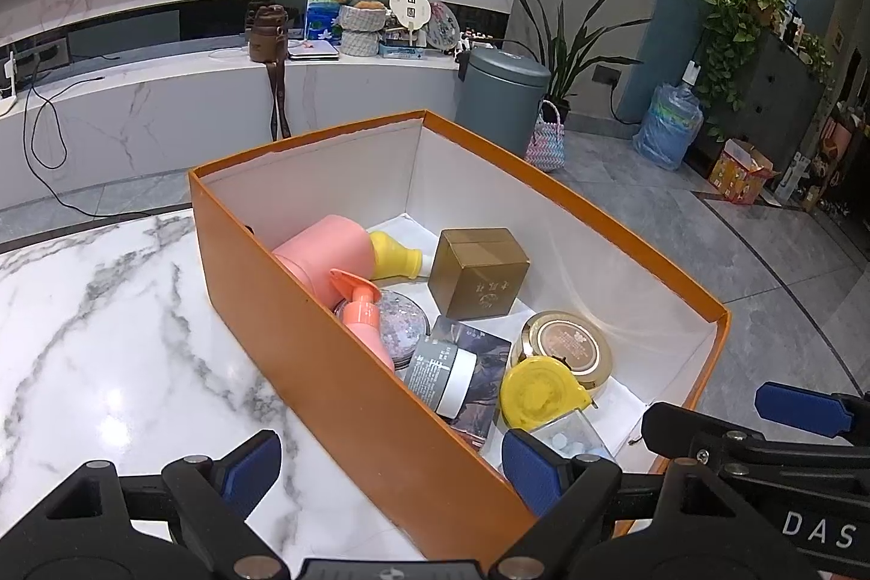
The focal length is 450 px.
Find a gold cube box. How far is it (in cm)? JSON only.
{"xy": [479, 275], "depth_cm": 31.2}
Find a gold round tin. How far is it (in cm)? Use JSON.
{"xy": [567, 344], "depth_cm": 30.4}
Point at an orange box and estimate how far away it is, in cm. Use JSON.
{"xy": [341, 386], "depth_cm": 19.4}
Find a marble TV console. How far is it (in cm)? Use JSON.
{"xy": [148, 103], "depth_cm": 96.7}
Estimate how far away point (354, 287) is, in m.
0.304
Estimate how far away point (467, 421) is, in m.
0.258
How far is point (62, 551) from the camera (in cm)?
5.1
